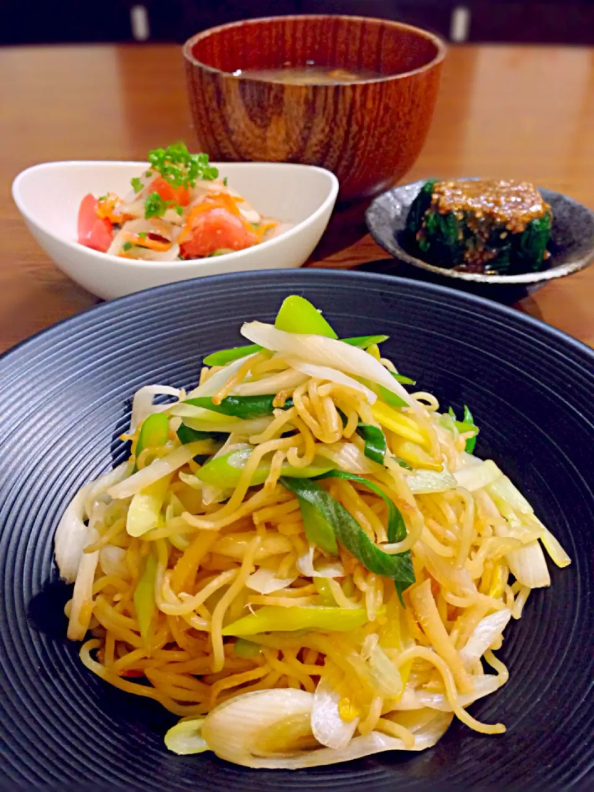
Prompt: The yakisoba noodles — depth (cm)? Use a full sentence.
Response: Looking through the camera, the yakisoba noodles is about 33.0 centimeters away.

Prompt: From the camera's point of view, which is nearer: the sliced white onion located at (284, 713) or the wooden soup bowl located at (317, 112)? Use a full sentence.
Response: Comparing the sliced white onion located at (284, 713) and the wooden soup bowl located at (317, 112), the smaller distance from the camera belongs to the sliced white onion.

Prompt: So how far away from us is the parsley sprig located at (181, 166) in this picture (cm)? Use a full sentence.
Response: From where the picture was taken, the parsley sprig located at (181, 166) is about 47.0 centimeters away.

Prompt: camera to point (435, 234) distance pls
Use cm. Use a full sentence.
Response: The range from the camera to point (435, 234) is 43.9 centimeters.

Prompt: Depth reading at the tomato wedge located at (215, 234) (cm)? Use a full sentence.
Response: The camera sees the tomato wedge located at (215, 234) at a depth of 44.4 centimeters.

Prompt: How far is point (503, 339) from where the picture was taken (cm)? Use a full sentence.
Response: Point (503, 339) appears at a camera distance of 38.5 centimeters.

Prompt: Is it point (350, 65) or point (137, 374) that's closer to the camera? Use a full sentence.
Response: Point (350, 65) and point (137, 374) differ in depth, and the closer of them is point (137, 374).

